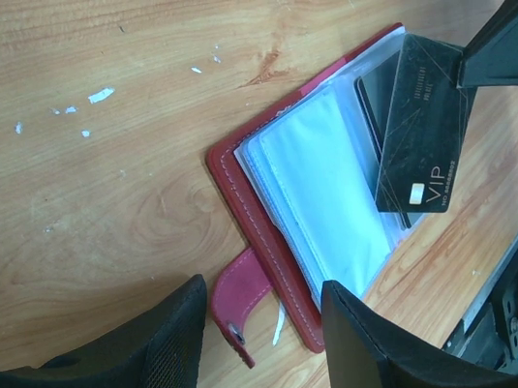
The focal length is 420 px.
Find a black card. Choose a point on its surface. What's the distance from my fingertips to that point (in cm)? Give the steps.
Where the fingertips would meet: pixel (263, 288), depth ≈ 14.9 cm
Black card: pixel (430, 110), depth ≈ 20.8 cm
Ahead = object depth - fingertip depth = 20.8 - 14.9 = 5.9 cm
Right of the fingertips ≈ 8.3 cm
Down from the fingertips ≈ -8.1 cm
Straight-line distance = √(ahead² + right² + down²) = √(5.9² + 8.3² + (-8.1)²) = 13.0 cm
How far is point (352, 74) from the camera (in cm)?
19.6
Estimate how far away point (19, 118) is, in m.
0.11
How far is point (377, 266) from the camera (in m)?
0.21
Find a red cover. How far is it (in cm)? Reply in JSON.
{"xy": [273, 253], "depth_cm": 17.1}
